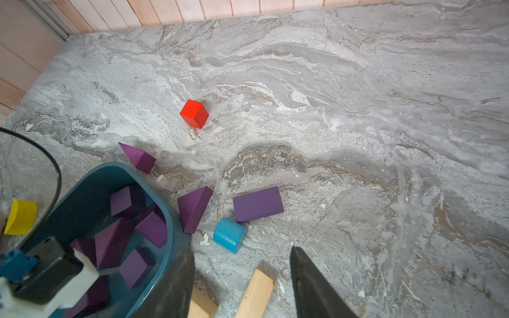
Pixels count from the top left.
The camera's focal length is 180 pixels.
Q1. From the gripper camera's point of view, where exactly is the blue cylinder? Please answer with x, y, z in cm using the axes x right, y down, z forward.
A1. (-1.6, 8.2, 20.3)

